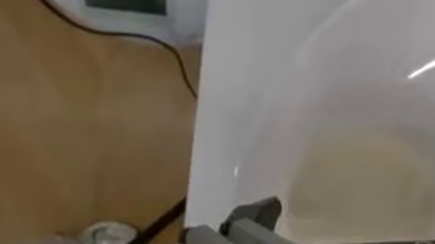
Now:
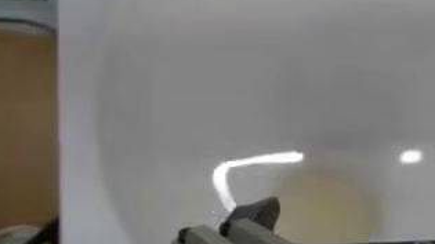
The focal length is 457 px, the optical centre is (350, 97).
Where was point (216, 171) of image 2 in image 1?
out of view
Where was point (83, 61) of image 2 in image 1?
[223, 138]
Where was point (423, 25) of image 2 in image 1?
out of view
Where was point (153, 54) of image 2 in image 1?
[303, 143]
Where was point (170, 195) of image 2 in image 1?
out of view
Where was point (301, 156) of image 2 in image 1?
out of view
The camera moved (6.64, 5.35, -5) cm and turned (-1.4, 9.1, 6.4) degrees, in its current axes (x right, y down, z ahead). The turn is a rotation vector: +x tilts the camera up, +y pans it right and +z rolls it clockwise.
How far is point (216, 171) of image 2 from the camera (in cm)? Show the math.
Same point in image 1: out of view, so can't triangulate
Estimated depth ≈ 31.4 cm
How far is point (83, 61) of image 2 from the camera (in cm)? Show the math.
Same point in image 1: (223, 138)
Lens distortion: small
Without the rotation = (223, 138) rotated by (1.4, -9.1, -6.4) degrees = (146, 148)
Parallax in y = 148 - 61 = 87 px
Pixels from centre = 148 - 97 = 51 px
Depth = (focal length · move down - pixels from centre · move ahead) / parallax = (457 · 5.35 - 51 · (-5)) / 87 = (2444.95 - (-255)) / 87 = 2699.95 / 87 = 31.0 cm
